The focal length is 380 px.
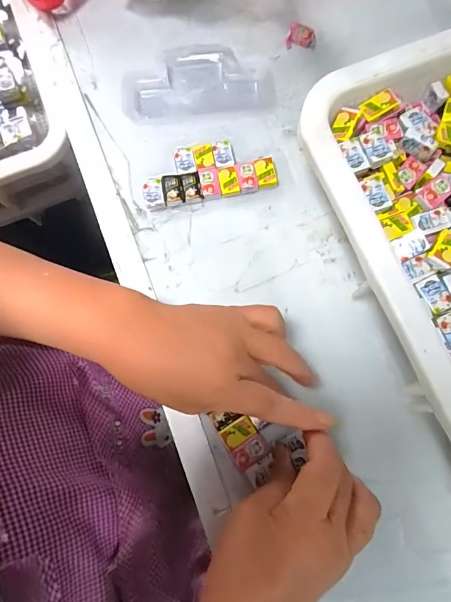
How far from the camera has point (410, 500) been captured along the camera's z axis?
28.5 cm

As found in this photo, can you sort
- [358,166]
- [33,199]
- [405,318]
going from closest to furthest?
[405,318] → [358,166] → [33,199]

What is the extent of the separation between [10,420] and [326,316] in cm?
26.5

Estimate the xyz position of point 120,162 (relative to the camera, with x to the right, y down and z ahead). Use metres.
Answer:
(-0.097, -0.128, 0.351)

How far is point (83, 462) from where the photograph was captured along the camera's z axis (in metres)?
0.30

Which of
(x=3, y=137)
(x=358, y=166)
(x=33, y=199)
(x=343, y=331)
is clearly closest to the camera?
(x=358, y=166)

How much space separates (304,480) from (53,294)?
198mm

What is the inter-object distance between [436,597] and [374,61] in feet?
1.26

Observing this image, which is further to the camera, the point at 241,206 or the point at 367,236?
the point at 241,206

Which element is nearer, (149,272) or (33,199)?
(149,272)

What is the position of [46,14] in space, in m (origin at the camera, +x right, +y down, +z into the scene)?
(-0.183, -0.293, 0.388)

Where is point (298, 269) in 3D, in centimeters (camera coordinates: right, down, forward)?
(6.2, -2.7, 32.4)

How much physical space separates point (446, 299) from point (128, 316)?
0.710 feet

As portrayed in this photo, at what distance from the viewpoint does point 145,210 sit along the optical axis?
337mm

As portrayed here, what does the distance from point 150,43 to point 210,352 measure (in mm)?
324

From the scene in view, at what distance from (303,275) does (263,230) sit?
53 millimetres

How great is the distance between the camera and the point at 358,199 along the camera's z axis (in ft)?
0.87

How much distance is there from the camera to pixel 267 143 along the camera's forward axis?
35.0 centimetres

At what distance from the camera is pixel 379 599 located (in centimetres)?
26.8

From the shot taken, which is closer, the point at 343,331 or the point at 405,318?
the point at 405,318

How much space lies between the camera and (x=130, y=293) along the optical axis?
267 millimetres

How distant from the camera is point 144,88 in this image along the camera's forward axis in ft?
1.18

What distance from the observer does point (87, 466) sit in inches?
11.66
